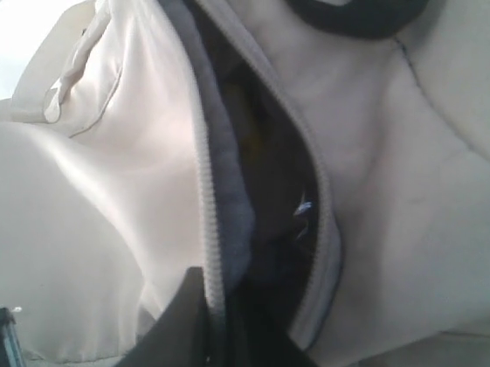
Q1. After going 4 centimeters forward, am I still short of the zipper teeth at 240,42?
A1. No

